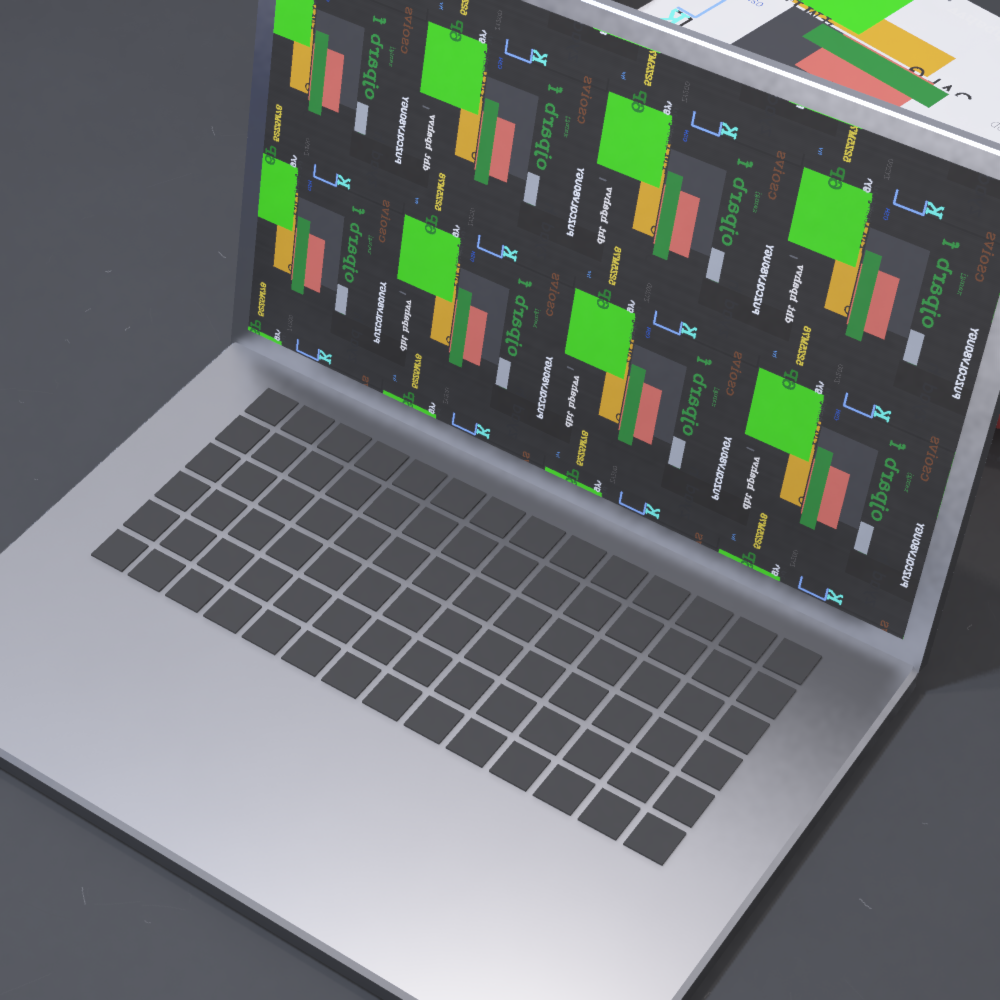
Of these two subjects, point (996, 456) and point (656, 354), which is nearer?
point (656, 354)

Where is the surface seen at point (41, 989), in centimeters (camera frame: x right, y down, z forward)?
(-15.6, 16.6, 79.9)

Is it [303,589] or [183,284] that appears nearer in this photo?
[303,589]

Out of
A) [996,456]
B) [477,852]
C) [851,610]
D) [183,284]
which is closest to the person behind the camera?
[477,852]

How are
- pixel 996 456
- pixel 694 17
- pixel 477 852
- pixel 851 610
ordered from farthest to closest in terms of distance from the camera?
pixel 694 17 → pixel 996 456 → pixel 851 610 → pixel 477 852

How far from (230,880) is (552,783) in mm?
118

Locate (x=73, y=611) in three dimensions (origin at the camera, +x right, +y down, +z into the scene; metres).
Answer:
(-0.163, 0.043, 0.899)

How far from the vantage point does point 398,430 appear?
96.0cm

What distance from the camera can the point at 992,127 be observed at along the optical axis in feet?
3.610

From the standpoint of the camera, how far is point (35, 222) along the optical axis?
107.8 centimetres

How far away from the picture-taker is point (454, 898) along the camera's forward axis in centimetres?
80.4

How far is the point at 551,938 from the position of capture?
2.598 feet

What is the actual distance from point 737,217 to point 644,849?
8.84 inches

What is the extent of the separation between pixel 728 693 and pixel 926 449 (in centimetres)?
11.6

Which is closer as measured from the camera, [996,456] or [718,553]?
[718,553]

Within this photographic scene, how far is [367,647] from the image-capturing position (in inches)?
34.66

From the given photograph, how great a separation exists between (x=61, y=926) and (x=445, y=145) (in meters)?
0.322

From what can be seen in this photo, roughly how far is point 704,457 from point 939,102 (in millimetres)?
318

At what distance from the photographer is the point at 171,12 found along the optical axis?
1.187 metres

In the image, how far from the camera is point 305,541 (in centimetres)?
91.8

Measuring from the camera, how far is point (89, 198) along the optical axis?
1088mm

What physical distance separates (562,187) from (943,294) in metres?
0.154

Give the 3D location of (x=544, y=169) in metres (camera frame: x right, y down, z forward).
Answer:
(0.017, -0.123, 0.872)
